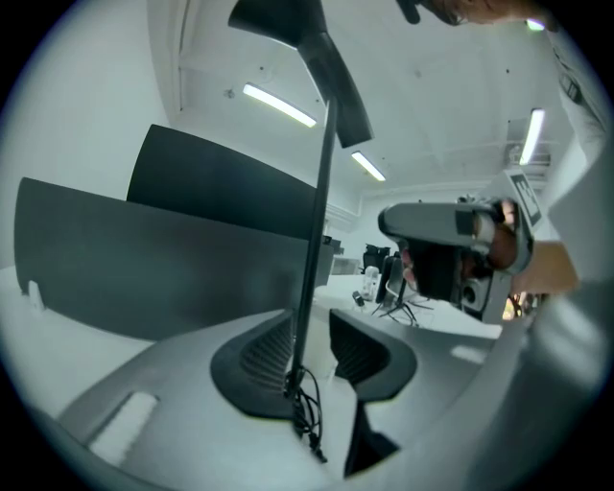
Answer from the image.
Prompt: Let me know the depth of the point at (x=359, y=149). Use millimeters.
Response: Its depth is about 2975 millimeters.

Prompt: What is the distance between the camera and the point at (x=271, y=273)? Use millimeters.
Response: It's roughly 293 millimeters from the lens.

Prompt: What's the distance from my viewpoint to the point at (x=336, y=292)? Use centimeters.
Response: 24.2 centimeters.

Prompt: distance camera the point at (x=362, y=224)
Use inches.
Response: Depth: 173.6 inches.

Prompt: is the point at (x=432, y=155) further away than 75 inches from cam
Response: Yes

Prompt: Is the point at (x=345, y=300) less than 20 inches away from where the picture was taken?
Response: Yes

